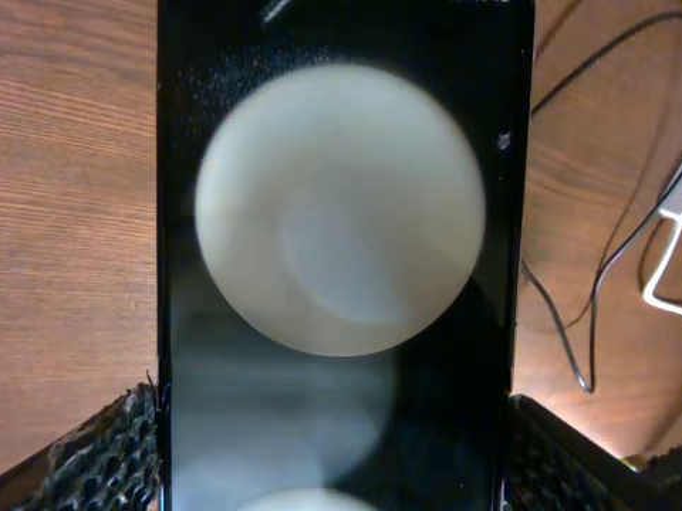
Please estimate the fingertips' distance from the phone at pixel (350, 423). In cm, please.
Distance is 0.5 cm.
